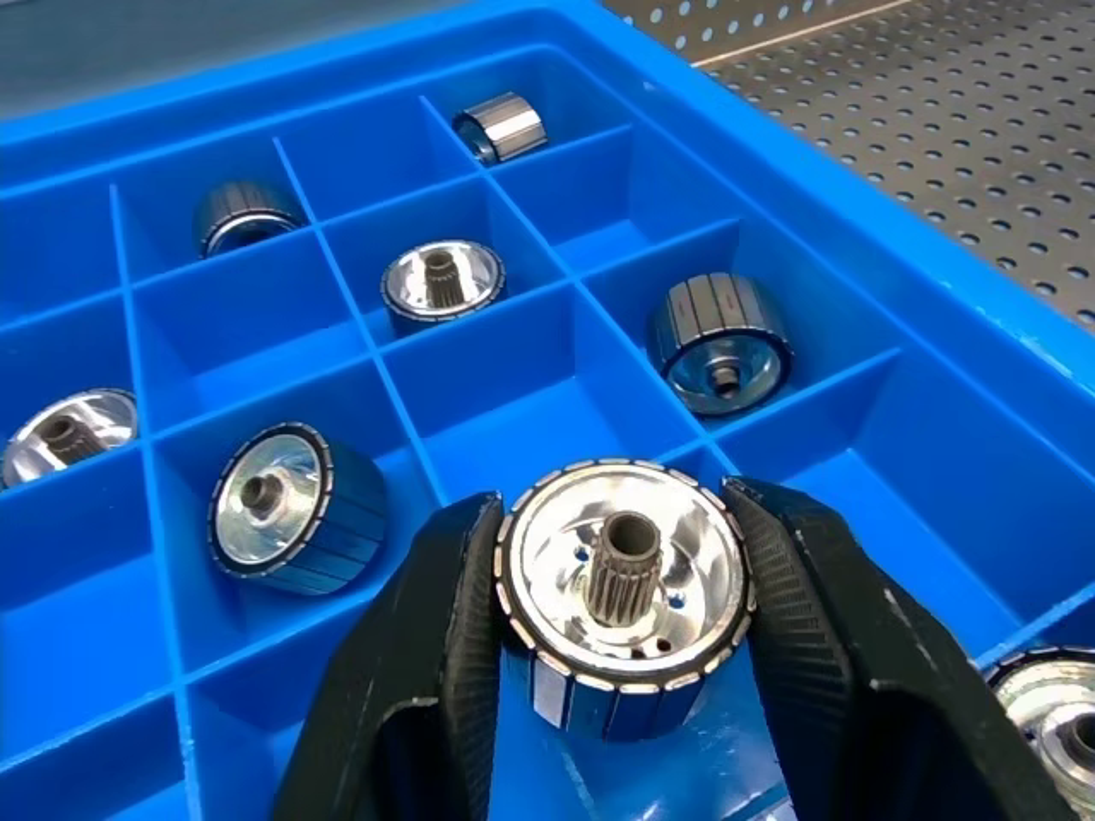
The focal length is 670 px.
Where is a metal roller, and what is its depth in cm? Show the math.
Pixel: (620, 596)
Edges: (584, 462), (672, 729)
Span in pixels = √((672 - 584)² + (729 - 462)²) = 281 px
Physical span ≈ 3.9 cm
Depth = focal length × physical span / span in pixels = 670 × 3.9 / 281 = 9.3 cm
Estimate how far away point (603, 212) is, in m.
0.229
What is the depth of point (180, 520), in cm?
14.3
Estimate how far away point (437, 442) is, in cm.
18.6
